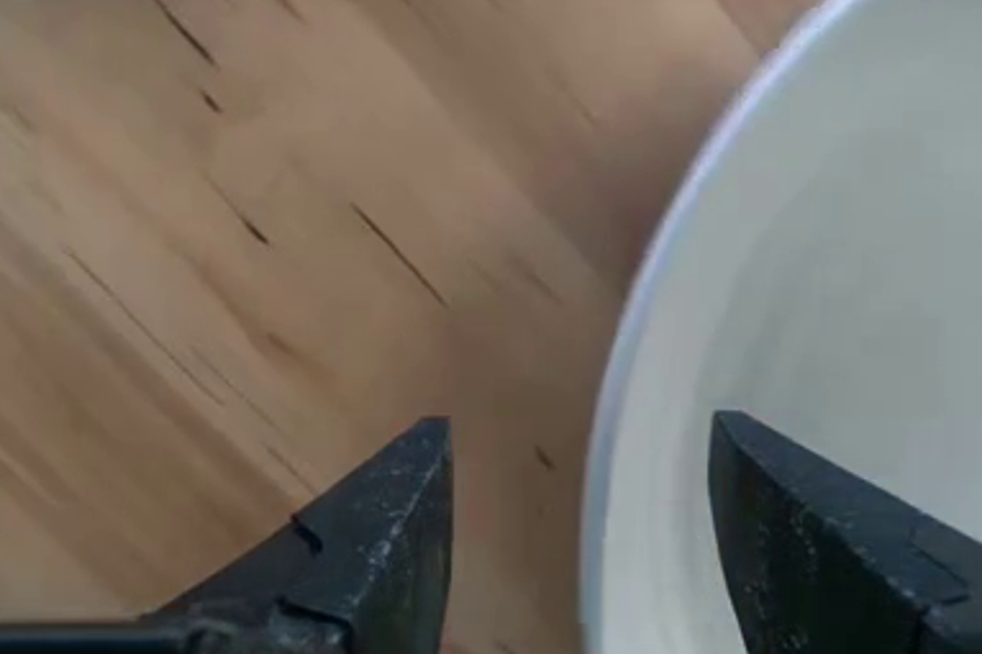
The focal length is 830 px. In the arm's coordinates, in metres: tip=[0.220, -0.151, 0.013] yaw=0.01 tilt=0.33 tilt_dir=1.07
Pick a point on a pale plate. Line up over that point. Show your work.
Pale plate: at (980, 268)
Where the gripper would land: (543, 407)
Offset right in the picture: about 0.082 m
Offset up in the picture: about 0.022 m
Picture right, in the arm's axes = (cos(yaw), sin(yaw)) = (cos(0.01), sin(0.01)) = (1.000, 0.010)
Picture up, in the arm's axes = (-sin(yaw), cos(yaw)) = (-0.010, 1.000)
Move = offset right * picture right + offset up * picture up = 0.082 * (1.000, 0.010) + 0.022 * (-0.010, 1.000) = (0.082, 0.023) m
New position = tip + move = (0.220, -0.151) + (0.082, 0.023) = (0.302, -0.128) m
Length of the move = sqrt(0.082^2 + 0.023^2) = 0.085 m
Lined up before the move (within 0.02 m)? 0.085 >= 0.02, so no
